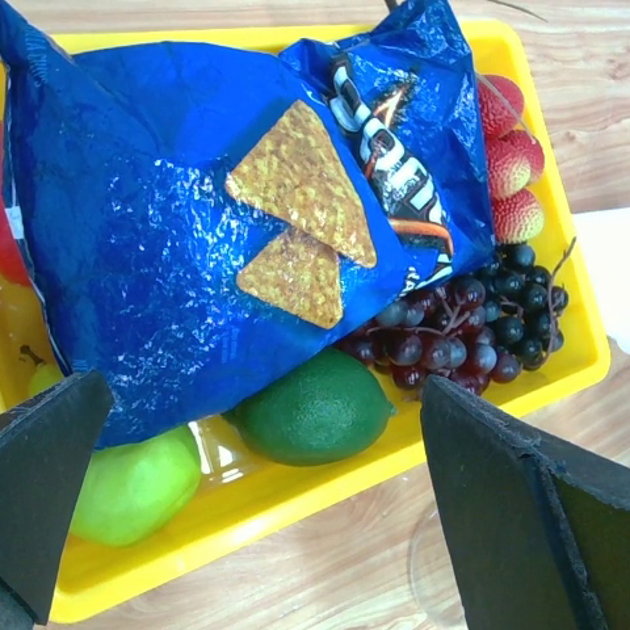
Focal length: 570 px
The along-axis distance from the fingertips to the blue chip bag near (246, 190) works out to 0.090 m.
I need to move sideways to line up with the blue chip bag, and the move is 0.005 m to the left.
